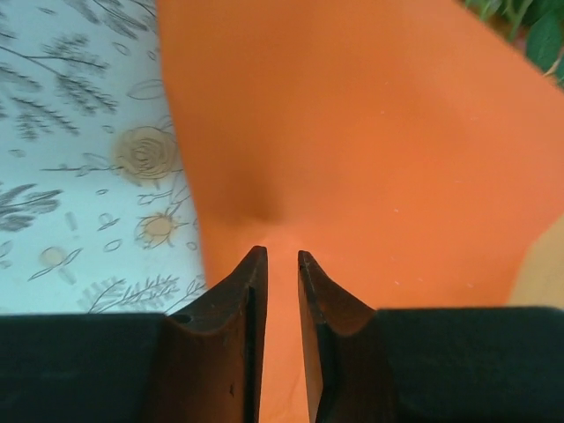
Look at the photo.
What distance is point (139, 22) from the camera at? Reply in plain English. Looks like 6.2 inches.
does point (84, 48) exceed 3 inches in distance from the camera Yes.
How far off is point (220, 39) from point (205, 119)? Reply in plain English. Approximately 1.6 inches.
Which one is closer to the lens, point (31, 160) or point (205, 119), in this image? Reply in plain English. The nearer one is point (31, 160).
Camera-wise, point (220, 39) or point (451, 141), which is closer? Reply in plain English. Looks like point (220, 39).
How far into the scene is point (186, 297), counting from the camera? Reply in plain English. That's 7.7 inches.
